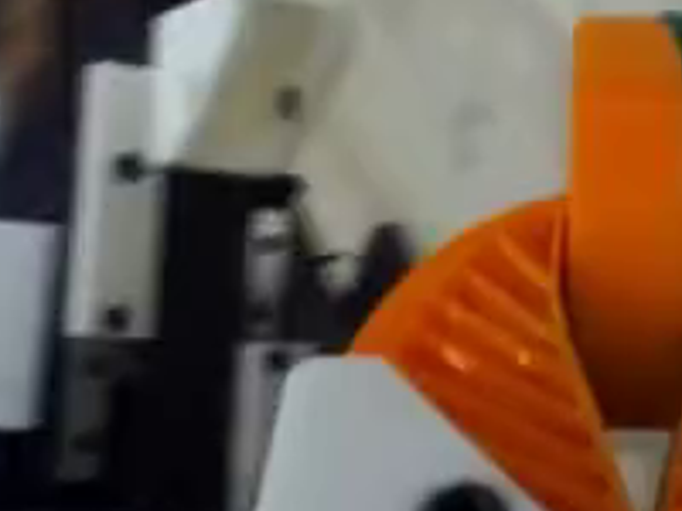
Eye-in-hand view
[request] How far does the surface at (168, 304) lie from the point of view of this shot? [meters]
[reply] 0.349
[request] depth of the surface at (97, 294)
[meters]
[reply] 0.346
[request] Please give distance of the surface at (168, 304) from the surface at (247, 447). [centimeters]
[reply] 4.4
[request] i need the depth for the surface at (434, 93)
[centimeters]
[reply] 57.0
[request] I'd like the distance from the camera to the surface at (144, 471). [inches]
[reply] 13.6
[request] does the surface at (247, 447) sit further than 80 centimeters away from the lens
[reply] no
